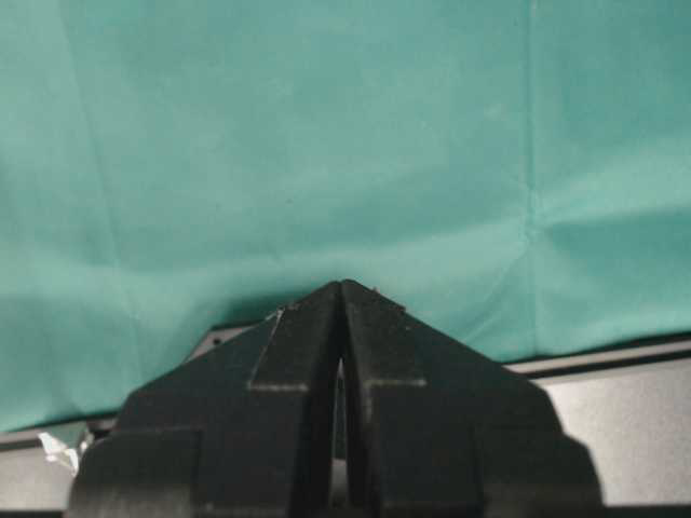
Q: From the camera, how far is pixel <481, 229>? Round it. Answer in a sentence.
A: From where the picture was taken, pixel <481, 229> is about 44 centimeters away.
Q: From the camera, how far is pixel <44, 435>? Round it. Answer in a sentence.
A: From where the picture was taken, pixel <44, 435> is about 44 centimeters away.
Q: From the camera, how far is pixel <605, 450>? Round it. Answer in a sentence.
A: From where the picture was taken, pixel <605, 450> is about 52 centimeters away.
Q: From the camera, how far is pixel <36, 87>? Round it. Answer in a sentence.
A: From where the picture was taken, pixel <36, 87> is about 37 centimeters away.
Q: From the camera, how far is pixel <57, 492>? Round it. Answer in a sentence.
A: From where the picture was taken, pixel <57, 492> is about 47 centimeters away.
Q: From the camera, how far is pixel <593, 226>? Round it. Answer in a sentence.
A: From where the picture was taken, pixel <593, 226> is about 45 centimeters away.
